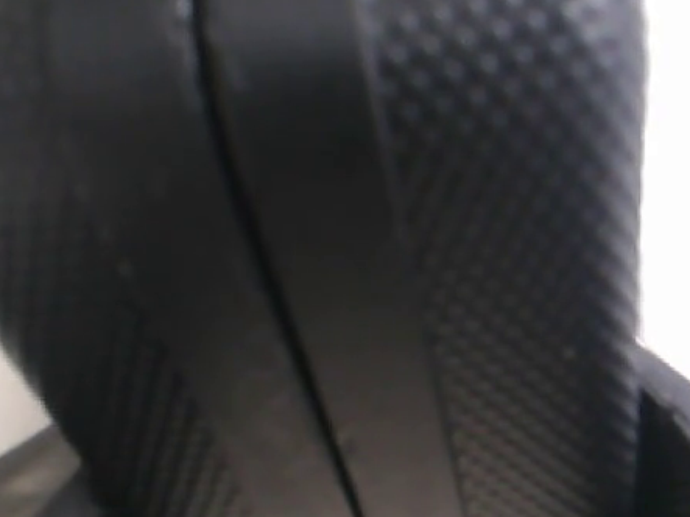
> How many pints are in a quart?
2 pints
> The point @ 341,214 is how far from the surface at 276,3 (m)?
0.016
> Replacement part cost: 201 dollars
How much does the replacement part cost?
201 dollars
> I'd like the distance from the camera to the point @ 341,214. Use m.
0.059
> What depth does the camera see the surface at 544,256 at (m)?
0.063
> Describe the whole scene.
A black object with a dotted, textured surface fills most of the view, very close to the camera and blurry. Two smooth bands run down it with a thin dark seam between them. Behind it are a bright, pale background and some dark shapes near the lower corners.
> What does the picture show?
It shows a blurry close-up of a black textured object with a smooth, seamed strip running down it.
